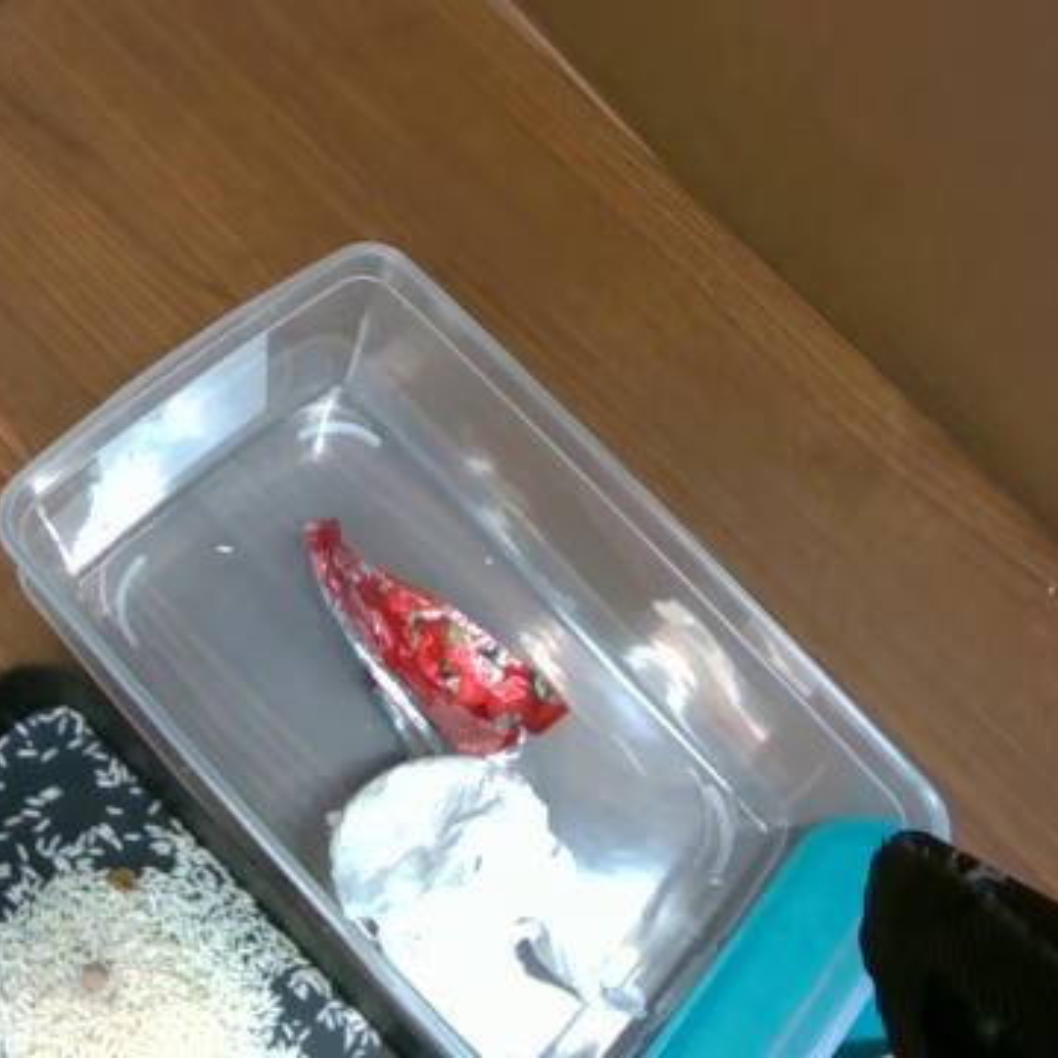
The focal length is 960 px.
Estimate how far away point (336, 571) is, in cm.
39.5
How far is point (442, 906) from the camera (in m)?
0.37
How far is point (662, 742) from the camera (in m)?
0.44
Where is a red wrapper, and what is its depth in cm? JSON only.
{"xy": [442, 662], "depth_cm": 40.3}
